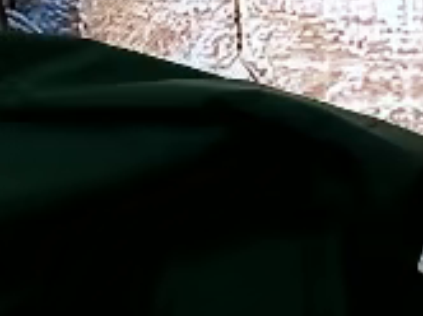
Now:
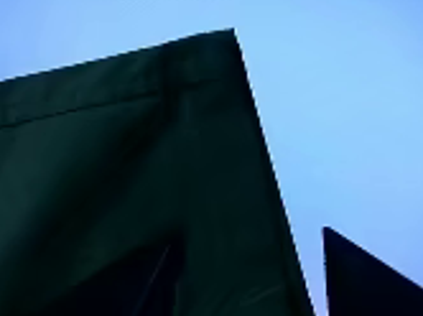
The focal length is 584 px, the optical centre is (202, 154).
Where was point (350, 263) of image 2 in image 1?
on the gripper
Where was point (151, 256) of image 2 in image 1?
on the gripper
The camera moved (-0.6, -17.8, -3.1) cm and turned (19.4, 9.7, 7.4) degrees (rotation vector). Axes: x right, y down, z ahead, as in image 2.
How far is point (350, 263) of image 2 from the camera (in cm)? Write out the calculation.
Same point in image 1: it moves with the camera, so can't triangulate
Depth ≈ 13.8 cm
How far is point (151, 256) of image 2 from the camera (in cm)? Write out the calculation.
Same point in image 1: it moves with the camera, so can't triangulate
Depth ≈ 14.0 cm
